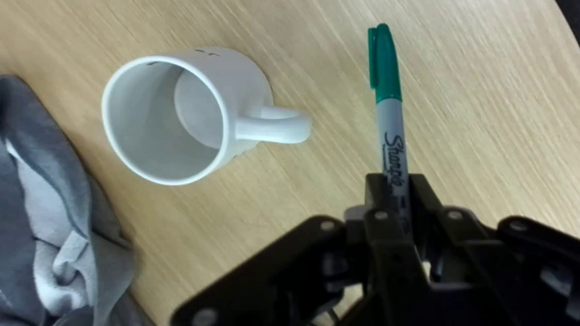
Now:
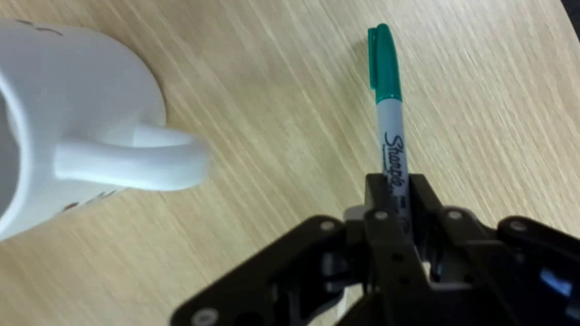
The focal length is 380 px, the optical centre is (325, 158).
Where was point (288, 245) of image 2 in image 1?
on the gripper
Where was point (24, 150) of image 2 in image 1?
[224, 123]
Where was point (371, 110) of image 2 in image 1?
[412, 84]
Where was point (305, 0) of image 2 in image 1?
[361, 12]
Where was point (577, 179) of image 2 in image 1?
[571, 124]
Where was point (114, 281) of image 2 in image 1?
[244, 212]
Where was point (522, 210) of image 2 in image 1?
[529, 149]
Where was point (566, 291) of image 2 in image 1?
on the gripper
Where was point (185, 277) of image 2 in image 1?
[290, 208]
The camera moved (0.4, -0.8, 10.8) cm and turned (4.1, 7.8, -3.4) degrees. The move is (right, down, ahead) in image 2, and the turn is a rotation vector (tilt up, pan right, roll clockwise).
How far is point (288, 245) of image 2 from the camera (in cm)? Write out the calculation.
In image 1: it moves with the camera, so can't triangulate
Depth ≈ 11.0 cm
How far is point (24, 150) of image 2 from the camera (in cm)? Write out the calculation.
In image 1: (224, 123)
Lens distortion: small
Corrected for the turn = (224, 123) rotated by (-4.1, -7.8, 3.4) degrees = (168, 142)
Disparity in x = 168 - 24 = 144 px
Pixels from centre = 168 - 325 = -157 px
Depth = (focal length × move right - pixels from centre × move ahead) / disparity = (380 × 0.4 - (-157) × 10.8) / 144 = (152 - (-1695.6)) / 144 = 1847.6 / 144 = 12.8 cm
